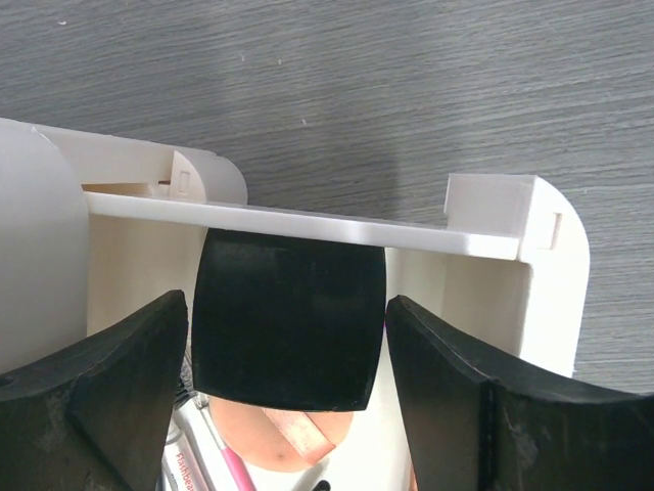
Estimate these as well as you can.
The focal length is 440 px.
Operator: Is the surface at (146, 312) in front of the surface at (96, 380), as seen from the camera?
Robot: No
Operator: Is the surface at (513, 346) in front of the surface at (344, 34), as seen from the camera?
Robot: Yes
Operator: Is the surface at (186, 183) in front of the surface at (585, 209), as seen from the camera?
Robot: Yes
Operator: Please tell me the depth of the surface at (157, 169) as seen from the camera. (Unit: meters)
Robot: Approx. 0.175 meters
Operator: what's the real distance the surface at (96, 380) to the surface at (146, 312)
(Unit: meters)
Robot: Approx. 0.040 meters
